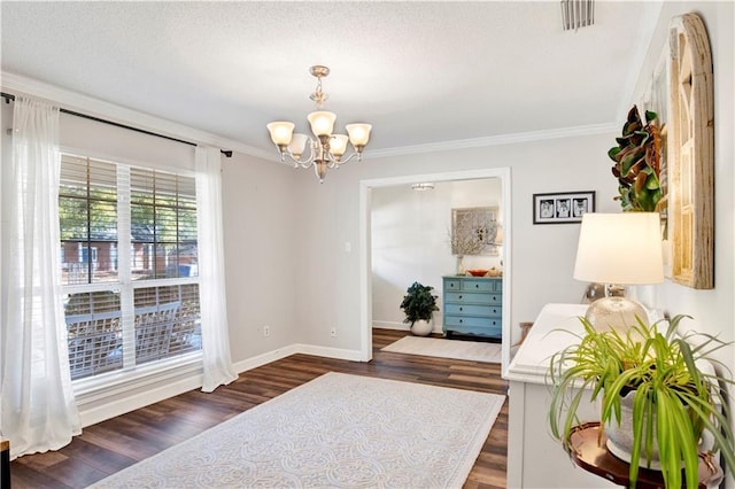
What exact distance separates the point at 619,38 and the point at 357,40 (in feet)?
4.62

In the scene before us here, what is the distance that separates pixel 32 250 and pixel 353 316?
323 cm

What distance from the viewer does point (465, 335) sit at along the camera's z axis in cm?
640

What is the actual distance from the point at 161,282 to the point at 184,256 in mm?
339

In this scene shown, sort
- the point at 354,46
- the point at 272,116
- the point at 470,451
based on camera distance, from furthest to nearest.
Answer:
the point at 272,116 → the point at 470,451 → the point at 354,46

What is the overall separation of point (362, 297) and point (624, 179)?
341cm

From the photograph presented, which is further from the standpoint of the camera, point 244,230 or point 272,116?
point 244,230

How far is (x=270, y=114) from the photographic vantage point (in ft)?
11.6

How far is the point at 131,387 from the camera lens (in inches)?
140

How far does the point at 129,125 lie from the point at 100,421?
2.39 meters

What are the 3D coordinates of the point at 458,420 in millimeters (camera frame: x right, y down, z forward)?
(697, 1346, 3236)

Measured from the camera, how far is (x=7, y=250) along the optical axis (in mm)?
2789

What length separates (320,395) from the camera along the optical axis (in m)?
3.84

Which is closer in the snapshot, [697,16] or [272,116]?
[697,16]

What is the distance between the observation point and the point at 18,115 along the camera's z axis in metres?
2.80

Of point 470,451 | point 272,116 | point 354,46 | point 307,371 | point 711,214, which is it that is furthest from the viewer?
point 307,371

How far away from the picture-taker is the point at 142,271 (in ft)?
12.2

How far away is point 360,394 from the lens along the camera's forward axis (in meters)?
3.85

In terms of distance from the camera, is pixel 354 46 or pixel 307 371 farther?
pixel 307 371

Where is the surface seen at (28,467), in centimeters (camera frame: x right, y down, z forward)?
(-209, 138, 261)

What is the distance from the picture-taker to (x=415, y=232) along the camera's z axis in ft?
23.5

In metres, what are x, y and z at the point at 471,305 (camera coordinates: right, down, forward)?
(1.52, 0.90, 6.21)

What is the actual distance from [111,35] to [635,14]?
2.64 metres
